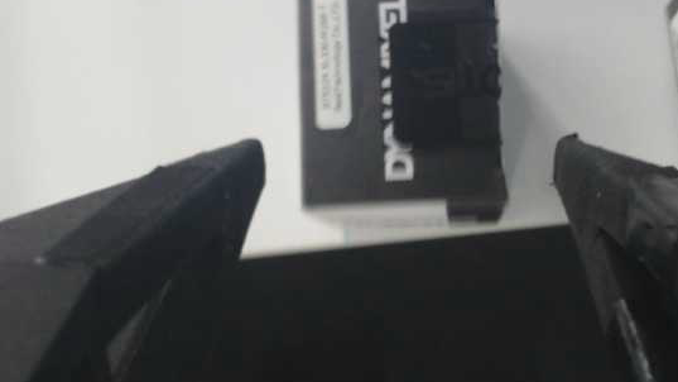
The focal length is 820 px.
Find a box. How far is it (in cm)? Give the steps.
Location: (392, 36)
Opposite edges: (301, 101), (497, 91)
Span in pixels = √((497 − 301)² + (101 − 91)²) = 196 px
Actual span ≈ 4.7 cm
Distance from the camera = focal length × actual span / span in pixels = 820 × 4.7 / 196 = 19.7 cm
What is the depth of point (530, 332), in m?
0.244
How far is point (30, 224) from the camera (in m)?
0.099
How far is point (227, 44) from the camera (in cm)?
25.6
